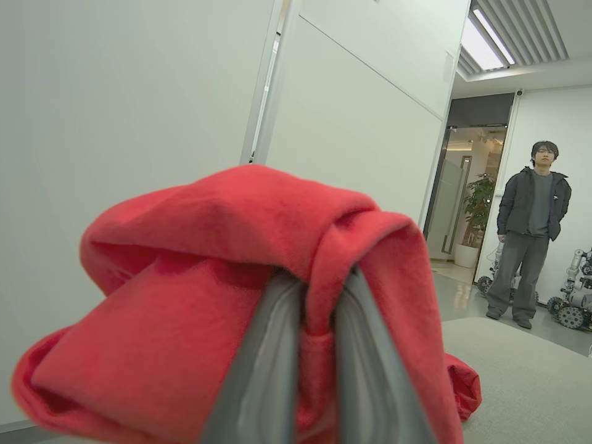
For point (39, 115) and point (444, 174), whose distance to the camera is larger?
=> point (444, 174)
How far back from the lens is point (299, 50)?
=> 0.899 meters
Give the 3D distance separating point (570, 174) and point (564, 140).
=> 0.387 meters
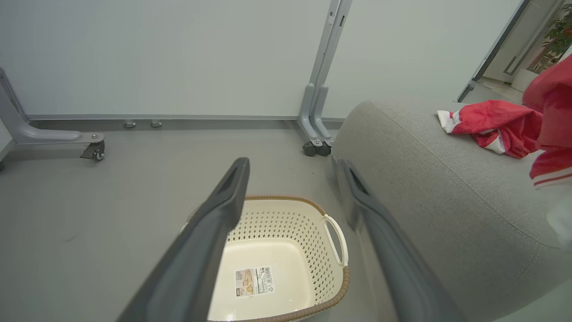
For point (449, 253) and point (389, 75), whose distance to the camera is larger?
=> point (389, 75)
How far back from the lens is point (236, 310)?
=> 0.439 meters
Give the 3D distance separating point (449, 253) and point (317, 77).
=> 0.734 meters
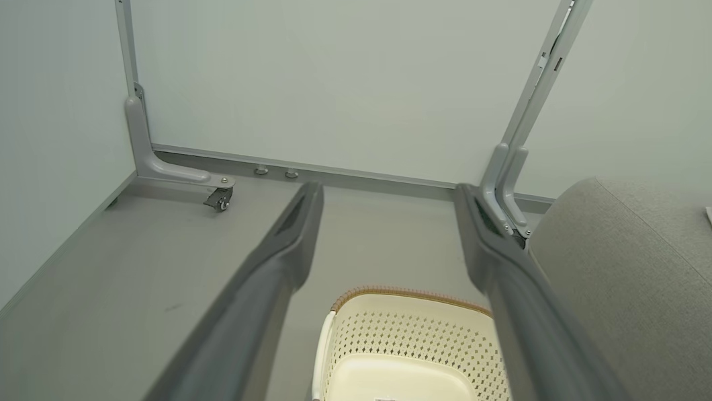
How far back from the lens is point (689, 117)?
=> 0.877 meters
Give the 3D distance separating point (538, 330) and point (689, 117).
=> 1.296 meters
